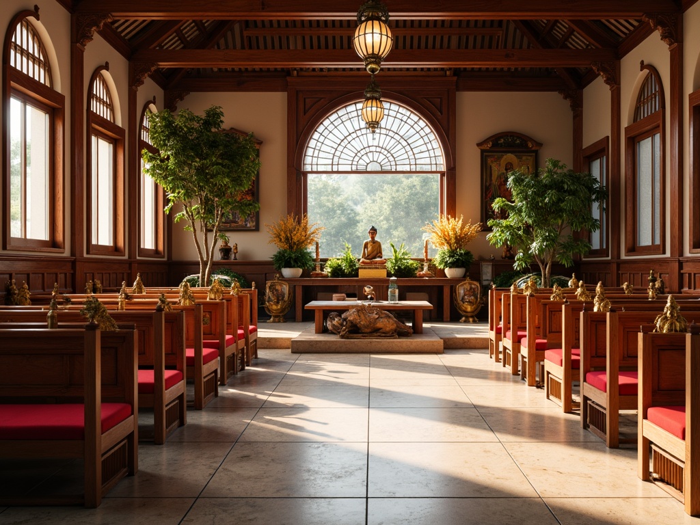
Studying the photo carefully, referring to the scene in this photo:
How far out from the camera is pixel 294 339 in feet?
27.9

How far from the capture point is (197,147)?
8743 millimetres

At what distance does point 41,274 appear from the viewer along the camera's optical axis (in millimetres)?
7471

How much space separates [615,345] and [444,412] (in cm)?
149

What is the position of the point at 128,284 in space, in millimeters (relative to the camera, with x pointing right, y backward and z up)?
(-3484, -10331, -350)

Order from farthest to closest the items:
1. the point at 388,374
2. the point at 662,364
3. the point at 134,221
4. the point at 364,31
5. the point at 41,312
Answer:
the point at 134,221
the point at 388,374
the point at 364,31
the point at 41,312
the point at 662,364

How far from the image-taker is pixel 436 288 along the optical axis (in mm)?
12117

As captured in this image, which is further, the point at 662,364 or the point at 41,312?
the point at 41,312

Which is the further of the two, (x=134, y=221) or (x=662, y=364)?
(x=134, y=221)

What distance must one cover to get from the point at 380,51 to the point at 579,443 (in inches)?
130

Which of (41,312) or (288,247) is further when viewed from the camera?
(288,247)

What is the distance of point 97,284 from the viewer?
7.68m

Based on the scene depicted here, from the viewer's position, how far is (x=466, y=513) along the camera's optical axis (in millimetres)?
2939

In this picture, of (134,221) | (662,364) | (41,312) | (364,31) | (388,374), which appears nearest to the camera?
(662,364)

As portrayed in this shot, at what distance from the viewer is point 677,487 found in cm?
317

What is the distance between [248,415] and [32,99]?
4982 millimetres

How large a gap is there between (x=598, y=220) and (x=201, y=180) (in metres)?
6.62

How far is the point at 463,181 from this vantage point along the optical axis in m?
12.6

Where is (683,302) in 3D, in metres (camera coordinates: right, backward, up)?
(2.58, -4.94, -0.31)

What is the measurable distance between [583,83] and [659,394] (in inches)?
390

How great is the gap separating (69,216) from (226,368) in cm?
349

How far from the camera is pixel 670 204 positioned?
8.33m

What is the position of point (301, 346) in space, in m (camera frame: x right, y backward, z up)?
(-0.63, -8.43, -1.09)
